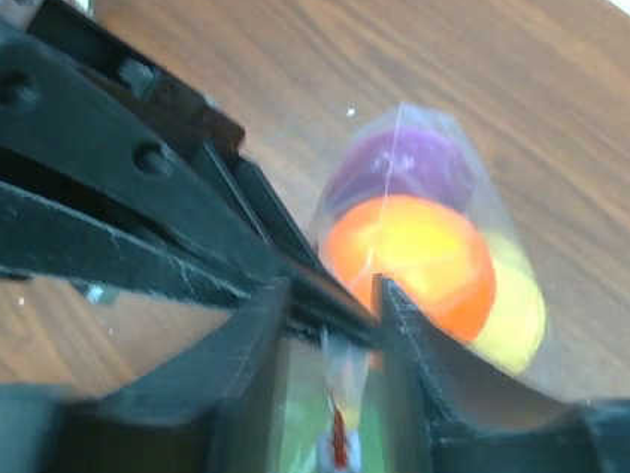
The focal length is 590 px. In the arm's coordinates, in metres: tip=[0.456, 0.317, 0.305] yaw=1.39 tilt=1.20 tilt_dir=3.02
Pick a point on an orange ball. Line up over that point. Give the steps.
Orange ball: at (409, 239)
Where the gripper would land: (335, 297)
Gap right in the picture ≈ 0.021 m
Gap up in the picture ≈ 0.025 m
Picture right, in the arm's axes = (cos(yaw), sin(yaw)) = (cos(1.39), sin(1.39)) = (0.180, 0.984)
Picture up, in the arm's axes = (-sin(yaw), cos(yaw)) = (-0.984, 0.180)
Move = gap right * picture right + gap up * picture up = 0.021 * (0.180, 0.984) + 0.025 * (-0.984, 0.180) = (-0.021, 0.025) m
New position = tip + move = (0.456, 0.317) + (-0.021, 0.025) = (0.435, 0.342) m
Length of the move = sqrt((-0.021)^2 + 0.025^2) = 0.033 m
Lined up before the move (within 0.02 m)? 0.033 >= 0.02, so no
